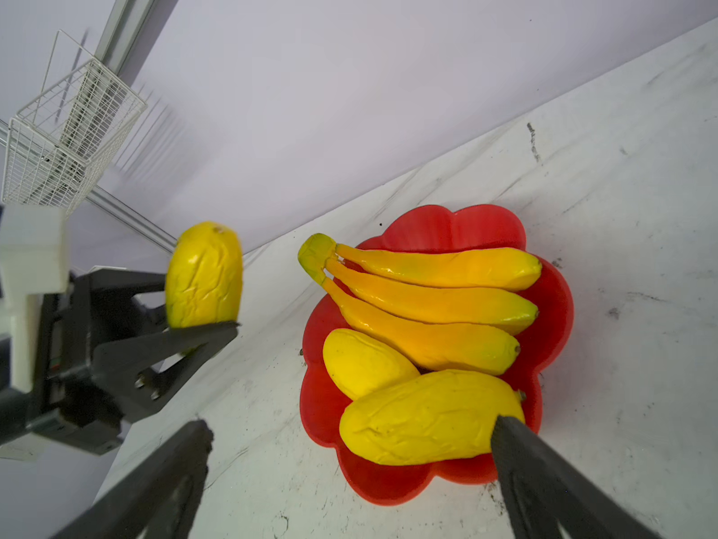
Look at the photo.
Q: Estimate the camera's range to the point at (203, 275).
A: 182 millimetres.
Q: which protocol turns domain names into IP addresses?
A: DNS
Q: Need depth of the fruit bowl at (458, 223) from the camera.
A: 305 millimetres.
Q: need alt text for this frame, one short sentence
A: A robot gripper holds a yellow fruit near a red scalloped bowl of bananas and other yellow fruit.
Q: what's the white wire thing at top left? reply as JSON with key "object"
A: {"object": "wire basket"}
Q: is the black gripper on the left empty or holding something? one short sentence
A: It's holding a yellow, fruit-like object between its jaws.
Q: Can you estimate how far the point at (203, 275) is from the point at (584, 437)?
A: 259 millimetres.
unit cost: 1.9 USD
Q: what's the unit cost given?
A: 1.9 USD
